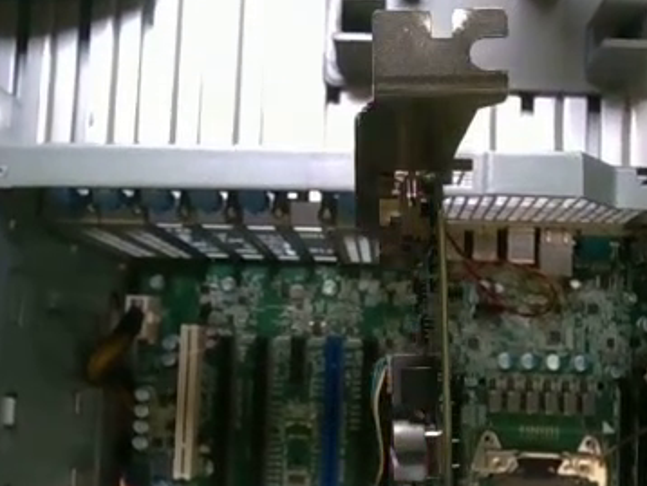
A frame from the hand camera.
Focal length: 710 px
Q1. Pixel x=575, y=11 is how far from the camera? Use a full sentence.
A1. Seen from the camera, pixel x=575, y=11 lies at a depth of 440 mm.

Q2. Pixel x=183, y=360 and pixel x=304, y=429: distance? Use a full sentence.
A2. Pixel x=183, y=360 and pixel x=304, y=429 sit about 78 mm from each other.

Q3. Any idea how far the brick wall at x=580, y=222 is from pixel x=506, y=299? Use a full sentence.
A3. I can't answer that: there isn't a brick wall in the photo.

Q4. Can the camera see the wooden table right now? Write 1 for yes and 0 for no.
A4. 0

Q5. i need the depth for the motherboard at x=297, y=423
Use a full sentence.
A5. The range from the camera to the motherboard at x=297, y=423 is 396 mm.

